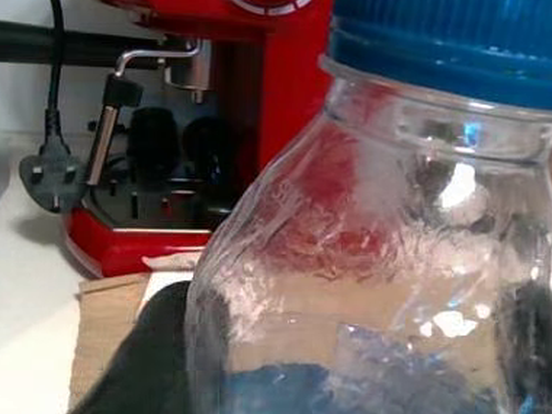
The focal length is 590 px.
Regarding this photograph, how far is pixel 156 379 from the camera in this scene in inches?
2.64

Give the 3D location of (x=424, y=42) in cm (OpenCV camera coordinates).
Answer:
(1.5, -1.7, 6.1)

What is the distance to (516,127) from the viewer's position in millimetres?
64

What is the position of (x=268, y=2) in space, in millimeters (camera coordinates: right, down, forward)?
(-4, -118, 352)

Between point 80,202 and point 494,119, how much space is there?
1.301 ft

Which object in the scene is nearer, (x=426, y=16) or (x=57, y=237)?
(x=426, y=16)

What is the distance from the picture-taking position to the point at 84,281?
1.341 feet

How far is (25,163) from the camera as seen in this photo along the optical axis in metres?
0.41

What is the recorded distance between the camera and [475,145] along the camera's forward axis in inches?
2.59

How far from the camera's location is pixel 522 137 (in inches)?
2.56

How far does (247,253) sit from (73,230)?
370 mm

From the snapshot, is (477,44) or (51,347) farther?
(51,347)

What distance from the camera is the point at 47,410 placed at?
29.6cm

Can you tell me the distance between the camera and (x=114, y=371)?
6.9 centimetres

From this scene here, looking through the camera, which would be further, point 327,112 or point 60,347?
point 60,347

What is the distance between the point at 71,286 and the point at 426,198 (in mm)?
370

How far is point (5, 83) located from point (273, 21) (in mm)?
302

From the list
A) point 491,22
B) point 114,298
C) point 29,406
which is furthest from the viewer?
point 114,298

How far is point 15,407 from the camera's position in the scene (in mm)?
296

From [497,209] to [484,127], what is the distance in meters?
0.01

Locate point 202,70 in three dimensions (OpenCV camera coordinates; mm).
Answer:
(-50, -94, 424)

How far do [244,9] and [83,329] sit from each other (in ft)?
0.69

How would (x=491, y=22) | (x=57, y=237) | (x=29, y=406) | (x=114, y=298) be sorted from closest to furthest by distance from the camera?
(x=491, y=22), (x=29, y=406), (x=114, y=298), (x=57, y=237)
